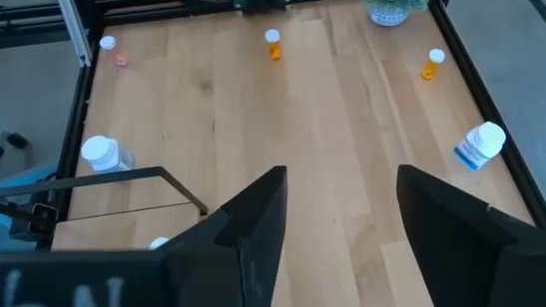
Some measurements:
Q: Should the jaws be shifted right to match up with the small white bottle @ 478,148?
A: yep
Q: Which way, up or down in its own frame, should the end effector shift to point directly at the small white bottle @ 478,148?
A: down
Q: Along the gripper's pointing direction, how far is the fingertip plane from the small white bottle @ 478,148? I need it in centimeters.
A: around 34.8 cm
